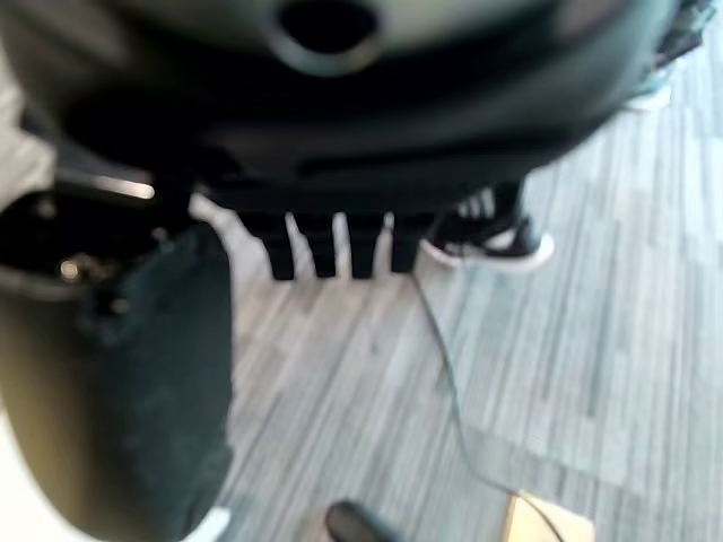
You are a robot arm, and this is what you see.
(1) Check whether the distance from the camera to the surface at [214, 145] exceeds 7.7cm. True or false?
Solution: False
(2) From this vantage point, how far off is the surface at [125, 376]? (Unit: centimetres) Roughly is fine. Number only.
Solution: 7
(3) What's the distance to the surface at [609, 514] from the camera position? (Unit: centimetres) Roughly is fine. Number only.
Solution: 50
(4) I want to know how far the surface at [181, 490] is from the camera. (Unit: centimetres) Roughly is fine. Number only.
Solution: 10
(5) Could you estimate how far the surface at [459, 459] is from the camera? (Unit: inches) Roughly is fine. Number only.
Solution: 22
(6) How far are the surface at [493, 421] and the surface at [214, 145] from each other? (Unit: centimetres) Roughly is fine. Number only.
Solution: 63
